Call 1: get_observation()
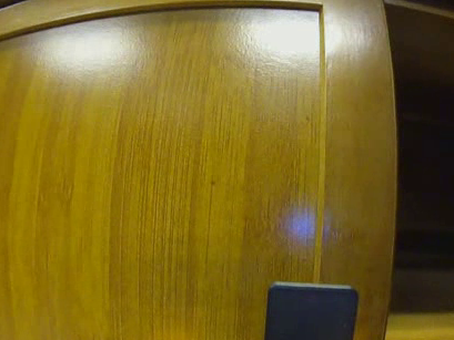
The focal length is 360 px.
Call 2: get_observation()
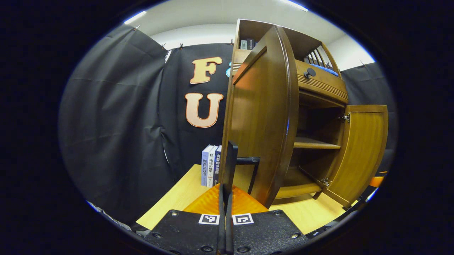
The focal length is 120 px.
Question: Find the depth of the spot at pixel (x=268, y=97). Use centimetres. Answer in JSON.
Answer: {"estimate_cm": 12.9}

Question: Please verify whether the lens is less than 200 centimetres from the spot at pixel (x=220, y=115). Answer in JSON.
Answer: {"estimate": true}

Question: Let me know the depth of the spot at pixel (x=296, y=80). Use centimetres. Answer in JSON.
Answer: {"estimate_cm": 9.2}

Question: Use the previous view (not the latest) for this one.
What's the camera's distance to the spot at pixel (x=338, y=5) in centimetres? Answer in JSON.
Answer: {"estimate_cm": 17.2}

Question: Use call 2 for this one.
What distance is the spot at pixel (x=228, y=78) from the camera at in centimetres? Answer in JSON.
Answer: {"estimate_cm": 85.6}

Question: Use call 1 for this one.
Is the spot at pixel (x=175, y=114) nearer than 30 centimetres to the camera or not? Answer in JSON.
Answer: {"estimate": true}

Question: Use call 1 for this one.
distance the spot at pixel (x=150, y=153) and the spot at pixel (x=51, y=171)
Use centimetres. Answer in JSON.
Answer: {"estimate_cm": 5.7}

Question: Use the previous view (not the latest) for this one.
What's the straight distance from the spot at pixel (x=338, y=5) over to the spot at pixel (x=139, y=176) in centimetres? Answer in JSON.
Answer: {"estimate_cm": 14.7}

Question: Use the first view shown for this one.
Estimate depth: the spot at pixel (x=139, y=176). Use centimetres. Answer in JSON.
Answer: {"estimate_cm": 16.7}

